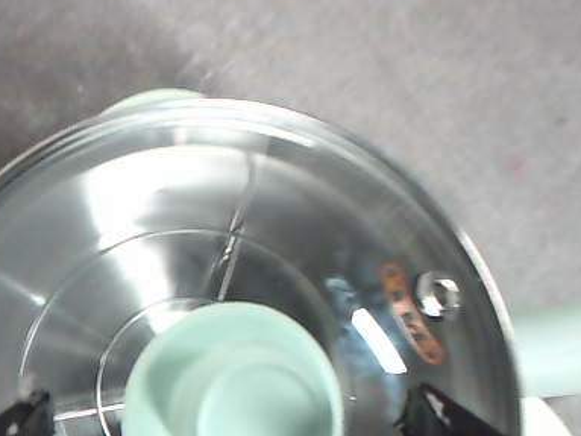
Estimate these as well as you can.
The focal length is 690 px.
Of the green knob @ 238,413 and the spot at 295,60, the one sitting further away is the spot at 295,60.
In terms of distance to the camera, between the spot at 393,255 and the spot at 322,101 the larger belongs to the spot at 322,101.
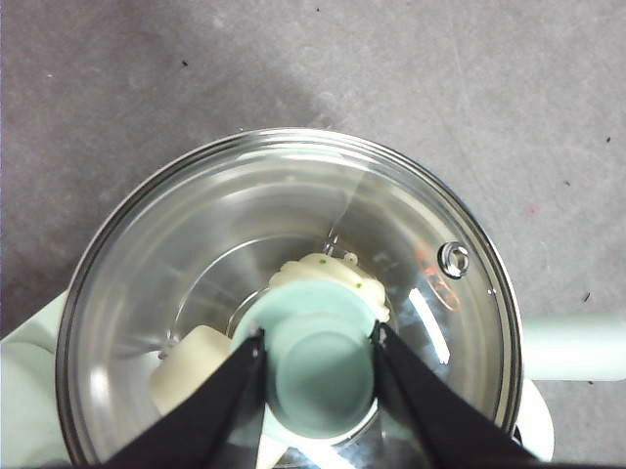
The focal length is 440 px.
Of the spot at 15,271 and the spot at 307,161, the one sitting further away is the spot at 15,271.
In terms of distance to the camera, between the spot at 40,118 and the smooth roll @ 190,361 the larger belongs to the spot at 40,118.
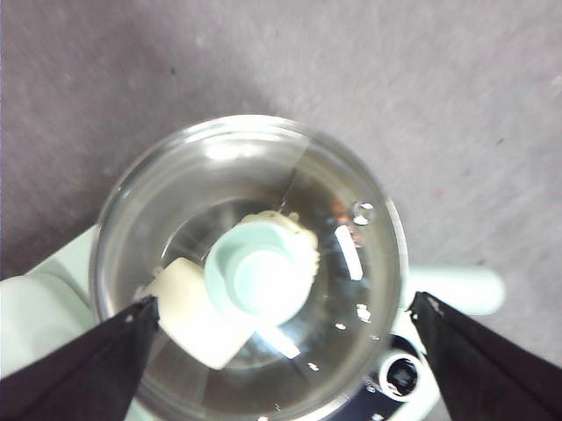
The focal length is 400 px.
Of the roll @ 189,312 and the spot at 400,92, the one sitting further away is the spot at 400,92.
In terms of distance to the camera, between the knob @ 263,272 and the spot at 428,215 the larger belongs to the spot at 428,215.
